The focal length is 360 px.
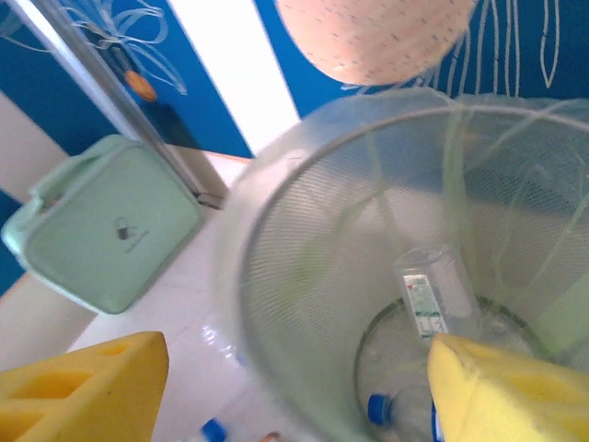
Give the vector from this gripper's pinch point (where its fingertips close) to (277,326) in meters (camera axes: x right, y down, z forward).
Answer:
(-0.013, 0.045, 0.175)

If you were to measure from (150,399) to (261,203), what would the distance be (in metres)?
0.20

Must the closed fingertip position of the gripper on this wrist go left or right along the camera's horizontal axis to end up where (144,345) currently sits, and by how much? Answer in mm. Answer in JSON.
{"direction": "left", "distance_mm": 35}

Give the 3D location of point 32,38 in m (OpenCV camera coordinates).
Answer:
(-0.397, -0.279, 0.547)

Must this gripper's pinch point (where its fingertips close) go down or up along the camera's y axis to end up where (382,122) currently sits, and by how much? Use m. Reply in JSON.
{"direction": "up", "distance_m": 0.114}

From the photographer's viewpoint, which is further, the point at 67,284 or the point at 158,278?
the point at 158,278

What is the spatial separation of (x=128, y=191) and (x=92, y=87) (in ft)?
0.65

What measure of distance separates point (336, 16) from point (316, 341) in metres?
0.29

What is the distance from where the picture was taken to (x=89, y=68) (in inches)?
23.21

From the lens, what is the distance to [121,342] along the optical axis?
0.275 feet

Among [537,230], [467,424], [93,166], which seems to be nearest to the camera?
[467,424]

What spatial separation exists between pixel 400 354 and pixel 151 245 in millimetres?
452

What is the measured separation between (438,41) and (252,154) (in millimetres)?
347

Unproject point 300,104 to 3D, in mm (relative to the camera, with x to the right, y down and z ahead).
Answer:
(9, -139, 430)

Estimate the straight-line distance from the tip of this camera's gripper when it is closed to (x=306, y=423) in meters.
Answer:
0.12

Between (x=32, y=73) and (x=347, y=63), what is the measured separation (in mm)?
510

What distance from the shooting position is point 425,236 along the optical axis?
384 mm

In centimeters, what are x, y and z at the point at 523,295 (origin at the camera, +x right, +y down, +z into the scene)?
(24.1, 7.7, 37.4)

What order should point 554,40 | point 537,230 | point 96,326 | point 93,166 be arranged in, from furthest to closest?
point 96,326
point 93,166
point 537,230
point 554,40

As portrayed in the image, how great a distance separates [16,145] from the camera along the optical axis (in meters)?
0.56

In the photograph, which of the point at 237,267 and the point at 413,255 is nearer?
the point at 237,267

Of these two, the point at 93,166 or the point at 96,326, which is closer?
the point at 93,166

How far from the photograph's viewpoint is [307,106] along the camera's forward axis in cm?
42.7

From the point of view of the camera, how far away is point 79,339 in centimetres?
65.1

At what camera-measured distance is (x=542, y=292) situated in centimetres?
34.4

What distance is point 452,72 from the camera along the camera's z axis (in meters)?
0.30

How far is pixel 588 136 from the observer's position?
0.744ft
